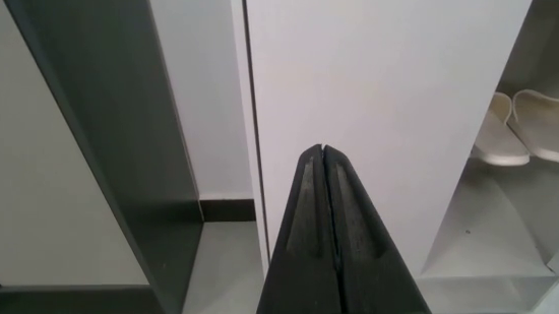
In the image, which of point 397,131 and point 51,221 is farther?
point 51,221

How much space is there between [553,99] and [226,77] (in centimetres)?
56.6

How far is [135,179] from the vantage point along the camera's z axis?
0.532 metres

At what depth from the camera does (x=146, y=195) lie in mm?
567

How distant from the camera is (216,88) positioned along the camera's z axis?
27.18 inches

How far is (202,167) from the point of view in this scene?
31.87 inches

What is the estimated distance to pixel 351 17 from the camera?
32.2cm

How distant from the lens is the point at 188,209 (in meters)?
0.778

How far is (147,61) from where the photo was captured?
1.908ft

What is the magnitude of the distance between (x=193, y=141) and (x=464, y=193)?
606 millimetres

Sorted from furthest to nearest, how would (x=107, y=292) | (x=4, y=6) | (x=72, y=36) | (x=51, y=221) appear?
(x=107, y=292), (x=51, y=221), (x=72, y=36), (x=4, y=6)

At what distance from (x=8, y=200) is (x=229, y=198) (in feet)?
1.508

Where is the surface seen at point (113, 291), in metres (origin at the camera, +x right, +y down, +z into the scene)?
(-0.312, 0.252, 0.640)

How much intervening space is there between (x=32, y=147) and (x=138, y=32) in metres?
0.239

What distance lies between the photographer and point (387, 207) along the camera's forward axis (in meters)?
0.474

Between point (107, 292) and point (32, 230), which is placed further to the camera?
point (107, 292)

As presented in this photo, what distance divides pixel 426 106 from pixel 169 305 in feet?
1.901

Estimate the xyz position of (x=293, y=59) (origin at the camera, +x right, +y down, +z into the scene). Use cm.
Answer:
(1.4, -9.8, 34.6)

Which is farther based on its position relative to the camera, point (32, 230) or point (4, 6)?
point (32, 230)

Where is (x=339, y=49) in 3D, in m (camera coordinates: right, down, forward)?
(0.060, -0.106, 0.339)

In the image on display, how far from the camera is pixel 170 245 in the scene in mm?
665

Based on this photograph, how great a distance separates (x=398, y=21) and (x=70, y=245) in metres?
0.547

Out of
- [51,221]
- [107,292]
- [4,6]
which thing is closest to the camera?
[4,6]
